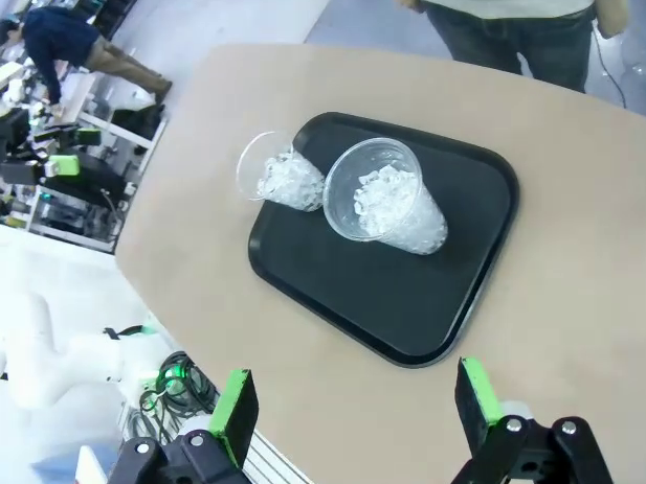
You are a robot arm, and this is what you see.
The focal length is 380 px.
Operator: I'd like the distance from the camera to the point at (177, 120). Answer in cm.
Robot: About 97.1 cm.
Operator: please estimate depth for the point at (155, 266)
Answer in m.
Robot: About 0.864 m.
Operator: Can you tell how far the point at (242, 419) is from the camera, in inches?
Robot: About 4.8 in.
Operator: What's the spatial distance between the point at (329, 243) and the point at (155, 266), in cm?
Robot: About 53.3 cm.
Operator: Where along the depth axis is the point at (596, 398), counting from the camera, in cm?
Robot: About 28.1 cm.
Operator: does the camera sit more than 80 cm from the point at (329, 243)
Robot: No.
